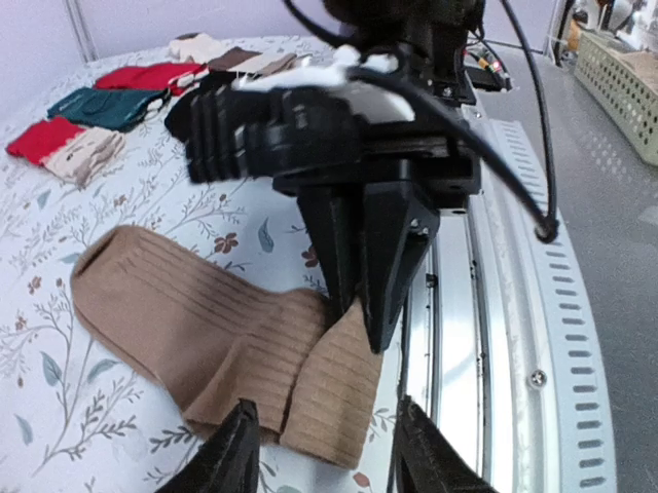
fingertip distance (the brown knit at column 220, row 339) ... 10.2 cm
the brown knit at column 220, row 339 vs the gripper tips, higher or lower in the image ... higher
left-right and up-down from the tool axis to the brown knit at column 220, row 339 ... left by 5.7 cm / down by 3.7 cm
